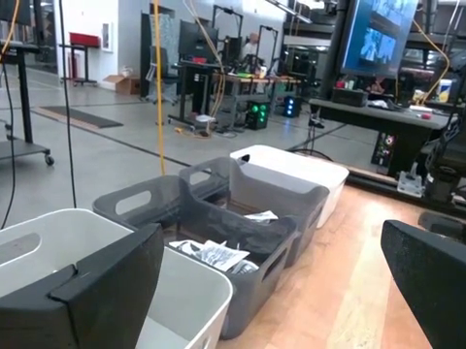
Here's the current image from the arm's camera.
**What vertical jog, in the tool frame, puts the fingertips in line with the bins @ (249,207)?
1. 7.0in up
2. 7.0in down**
2

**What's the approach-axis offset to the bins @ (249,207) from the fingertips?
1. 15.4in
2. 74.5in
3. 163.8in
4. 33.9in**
1

